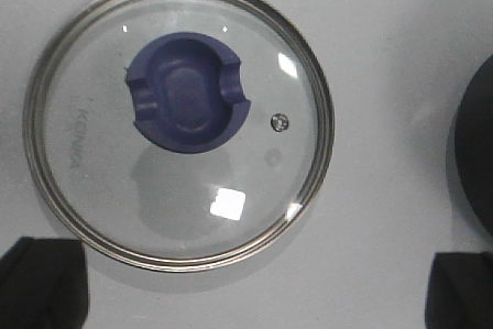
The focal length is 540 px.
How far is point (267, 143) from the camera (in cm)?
32.0
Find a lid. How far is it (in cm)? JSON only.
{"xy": [179, 107], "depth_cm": 26.6}
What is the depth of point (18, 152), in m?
0.297
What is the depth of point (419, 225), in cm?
32.5
